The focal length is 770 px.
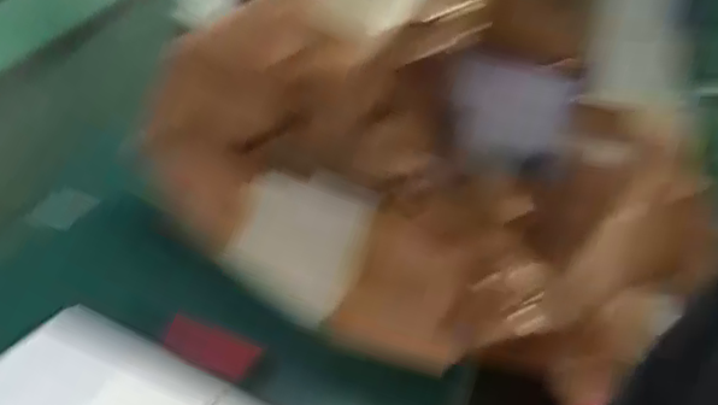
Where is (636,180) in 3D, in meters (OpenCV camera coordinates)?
(0.266, -0.021, 0.735)

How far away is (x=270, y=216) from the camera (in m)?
0.640

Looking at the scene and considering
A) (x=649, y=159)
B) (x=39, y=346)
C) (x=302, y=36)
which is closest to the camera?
(x=39, y=346)

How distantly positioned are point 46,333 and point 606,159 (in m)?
0.512

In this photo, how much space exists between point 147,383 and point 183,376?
0.026 metres

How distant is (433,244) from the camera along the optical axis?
0.592 meters

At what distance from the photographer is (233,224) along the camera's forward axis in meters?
0.653

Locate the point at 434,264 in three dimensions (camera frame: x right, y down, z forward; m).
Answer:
(0.058, 0.048, 0.589)

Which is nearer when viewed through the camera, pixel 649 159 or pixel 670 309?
pixel 670 309

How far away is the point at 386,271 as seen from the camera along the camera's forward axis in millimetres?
585

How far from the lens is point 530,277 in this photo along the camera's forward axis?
23.27 inches

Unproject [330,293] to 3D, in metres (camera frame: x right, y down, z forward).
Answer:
(-0.024, 0.078, 0.659)

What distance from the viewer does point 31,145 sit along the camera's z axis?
3.304ft

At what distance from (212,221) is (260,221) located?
1.85 inches

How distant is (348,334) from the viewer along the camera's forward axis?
0.603 meters

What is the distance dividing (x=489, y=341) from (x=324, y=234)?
15.9 centimetres

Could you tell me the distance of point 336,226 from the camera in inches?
24.91

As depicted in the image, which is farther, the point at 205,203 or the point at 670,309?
the point at 205,203

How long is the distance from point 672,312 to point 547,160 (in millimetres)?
227

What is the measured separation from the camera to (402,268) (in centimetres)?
58.5

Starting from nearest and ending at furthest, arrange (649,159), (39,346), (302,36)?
(39,346), (302,36), (649,159)

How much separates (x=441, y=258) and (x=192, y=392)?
0.210m

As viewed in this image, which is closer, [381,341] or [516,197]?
[381,341]
